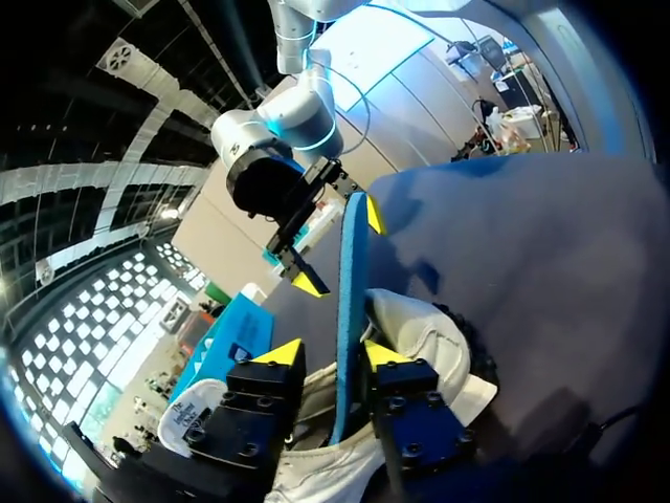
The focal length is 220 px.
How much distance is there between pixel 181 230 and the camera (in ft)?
7.231

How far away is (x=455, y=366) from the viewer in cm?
10.6

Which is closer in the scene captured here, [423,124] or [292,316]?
[292,316]

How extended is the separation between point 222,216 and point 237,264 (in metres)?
0.576

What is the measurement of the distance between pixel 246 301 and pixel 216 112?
6.999 m

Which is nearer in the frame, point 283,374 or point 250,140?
point 283,374

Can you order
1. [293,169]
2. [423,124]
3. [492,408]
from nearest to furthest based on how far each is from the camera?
[492,408] < [293,169] < [423,124]

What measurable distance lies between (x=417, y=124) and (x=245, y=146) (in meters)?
2.274

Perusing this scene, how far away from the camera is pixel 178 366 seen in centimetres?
522.1

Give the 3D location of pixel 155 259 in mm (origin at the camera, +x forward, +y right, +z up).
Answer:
(6005, -6301, -90)

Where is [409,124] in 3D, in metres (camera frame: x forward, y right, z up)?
(1.892, 0.792, 1.367)

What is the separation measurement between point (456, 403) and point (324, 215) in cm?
164.2

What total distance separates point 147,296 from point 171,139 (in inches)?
196.23

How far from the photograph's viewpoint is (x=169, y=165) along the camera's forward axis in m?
4.947

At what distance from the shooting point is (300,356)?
4.15 inches

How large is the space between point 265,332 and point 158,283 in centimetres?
780.9

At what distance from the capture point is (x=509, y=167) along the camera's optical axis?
254 mm

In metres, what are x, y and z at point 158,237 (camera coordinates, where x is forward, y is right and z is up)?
(6.368, -6.513, 0.726)

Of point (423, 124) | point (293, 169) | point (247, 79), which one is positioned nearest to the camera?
point (293, 169)

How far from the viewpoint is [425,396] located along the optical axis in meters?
0.066

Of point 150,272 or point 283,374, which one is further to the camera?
point 150,272

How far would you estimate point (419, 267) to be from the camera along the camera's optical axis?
302 millimetres

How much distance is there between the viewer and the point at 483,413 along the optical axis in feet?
0.346
